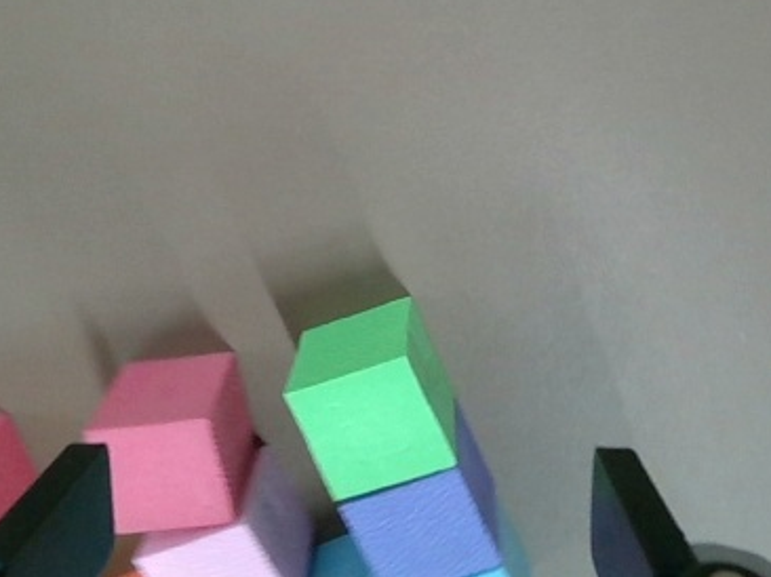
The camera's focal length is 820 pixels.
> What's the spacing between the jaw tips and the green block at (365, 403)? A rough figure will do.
194 mm
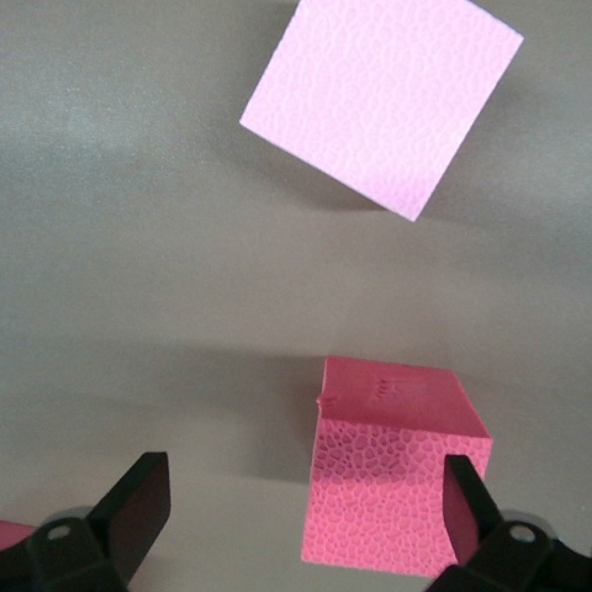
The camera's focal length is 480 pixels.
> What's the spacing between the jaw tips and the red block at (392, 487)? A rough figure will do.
31 mm
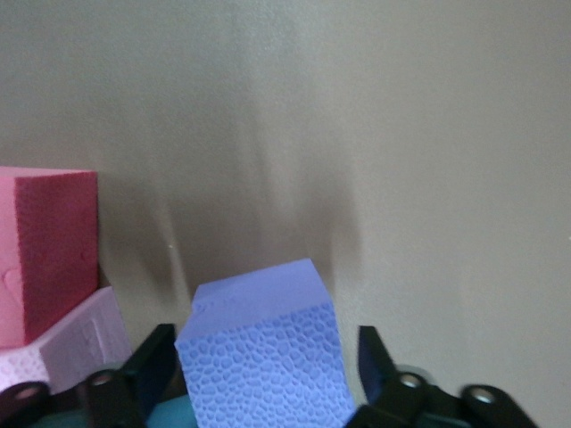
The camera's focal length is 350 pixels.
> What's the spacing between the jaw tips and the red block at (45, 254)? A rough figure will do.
101 mm
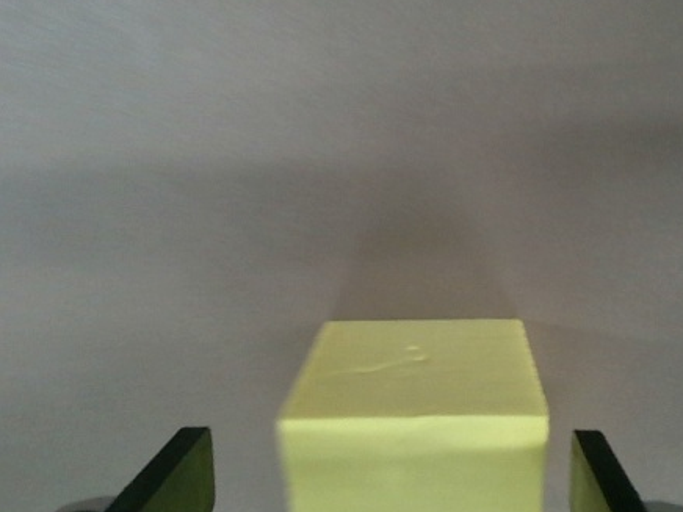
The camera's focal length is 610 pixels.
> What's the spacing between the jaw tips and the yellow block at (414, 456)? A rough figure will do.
35 mm
